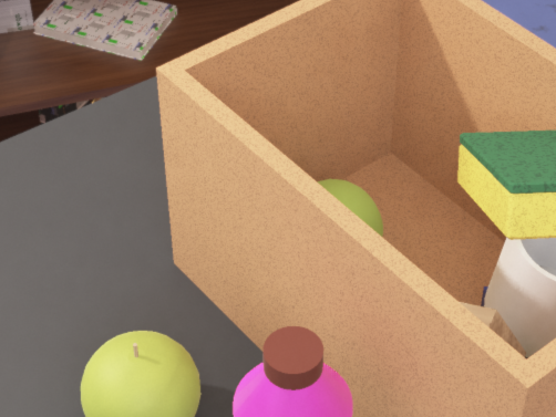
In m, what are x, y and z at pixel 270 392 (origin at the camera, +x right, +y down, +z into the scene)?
(-0.003, 0.091, 0.632)

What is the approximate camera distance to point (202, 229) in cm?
80.0

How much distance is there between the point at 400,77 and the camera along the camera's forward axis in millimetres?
883

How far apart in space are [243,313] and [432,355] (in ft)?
0.654

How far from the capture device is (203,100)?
2.375 feet

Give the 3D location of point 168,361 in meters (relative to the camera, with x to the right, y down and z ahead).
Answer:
(-0.062, 0.087, 0.729)

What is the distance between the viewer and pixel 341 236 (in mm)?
655

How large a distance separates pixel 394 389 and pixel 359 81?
256 mm

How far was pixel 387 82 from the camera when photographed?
2.900 ft

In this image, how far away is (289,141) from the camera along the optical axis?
33.46 inches

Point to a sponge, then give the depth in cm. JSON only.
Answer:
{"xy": [542, 184], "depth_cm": 64.4}

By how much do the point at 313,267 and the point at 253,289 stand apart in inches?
3.53

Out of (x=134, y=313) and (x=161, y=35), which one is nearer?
(x=134, y=313)

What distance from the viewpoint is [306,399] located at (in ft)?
2.065

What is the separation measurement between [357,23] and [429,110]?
90 millimetres

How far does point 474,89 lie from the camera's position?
0.821m
